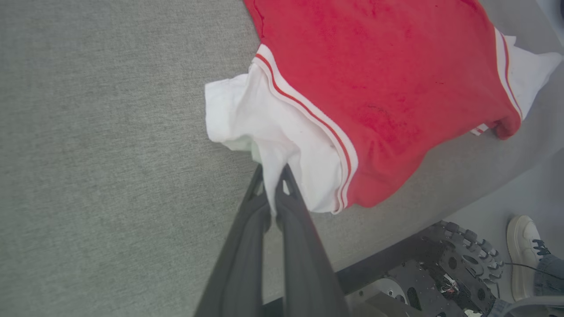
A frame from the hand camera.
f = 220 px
**Question:** Which one's further back, point (297, 228) or point (390, 162)?
**Answer:** Point (390, 162).

**Question:** Camera-to-point (355, 111) range?
**Answer:** 18.9 cm.

**Question:** By what amount is point (421, 41) deeper than point (91, 118)?
**Answer:** 8.5 cm.

**Question:** How much distance separates the camera from point (128, 293)?
**Answer:** 14.0 cm.

**Question:** What's the camera's distance to point (308, 93)?
**Answer:** 18.2 cm.

**Question:** What's the length of the vector from point (390, 162) to point (308, 93)?
**Answer:** 8.9 cm.

